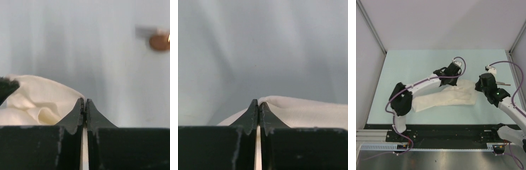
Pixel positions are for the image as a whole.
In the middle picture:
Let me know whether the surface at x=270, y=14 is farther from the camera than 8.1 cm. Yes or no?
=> yes
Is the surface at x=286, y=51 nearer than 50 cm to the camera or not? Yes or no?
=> yes
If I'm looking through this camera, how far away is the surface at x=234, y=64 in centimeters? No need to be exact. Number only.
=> 20
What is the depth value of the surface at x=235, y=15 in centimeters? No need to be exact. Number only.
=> 19
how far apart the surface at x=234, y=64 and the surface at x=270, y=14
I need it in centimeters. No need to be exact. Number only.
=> 8
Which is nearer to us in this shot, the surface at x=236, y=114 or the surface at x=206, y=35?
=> surface at x=206, y=35
